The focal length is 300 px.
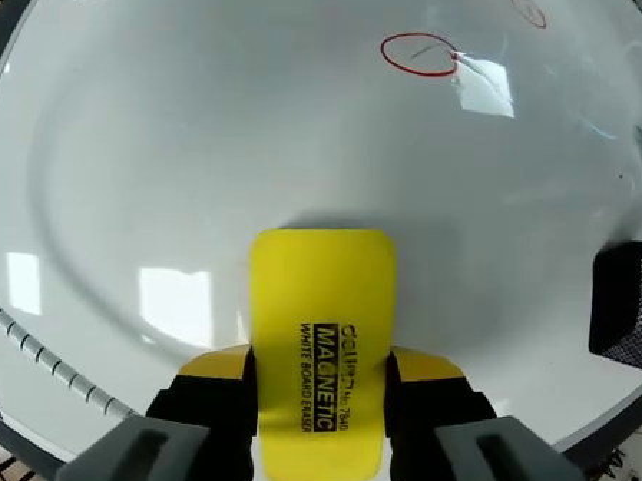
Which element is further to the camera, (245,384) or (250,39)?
(250,39)

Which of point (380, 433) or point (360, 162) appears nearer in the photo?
point (380, 433)

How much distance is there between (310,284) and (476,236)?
87 mm

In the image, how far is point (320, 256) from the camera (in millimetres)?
96

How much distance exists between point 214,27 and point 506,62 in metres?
0.171

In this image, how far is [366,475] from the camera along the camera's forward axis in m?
0.093

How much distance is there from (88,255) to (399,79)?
18.0cm

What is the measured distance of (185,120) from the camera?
0.123 m

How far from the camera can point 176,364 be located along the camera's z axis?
0.123 meters

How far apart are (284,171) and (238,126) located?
3.0 cm

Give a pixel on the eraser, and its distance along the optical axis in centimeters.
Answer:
(323, 285), 9.6 centimeters

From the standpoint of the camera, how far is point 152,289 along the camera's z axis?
0.122 meters

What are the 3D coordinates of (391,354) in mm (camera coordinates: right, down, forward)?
(25, 40, 99)

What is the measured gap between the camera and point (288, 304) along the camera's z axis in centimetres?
9.5

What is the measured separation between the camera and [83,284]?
0.119m

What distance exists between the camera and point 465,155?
0.131 m

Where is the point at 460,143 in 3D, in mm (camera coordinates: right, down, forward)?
(68, -46, 131)
